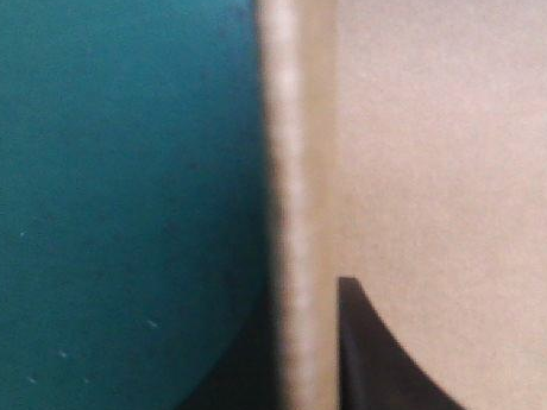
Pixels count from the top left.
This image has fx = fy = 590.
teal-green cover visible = Y
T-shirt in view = N
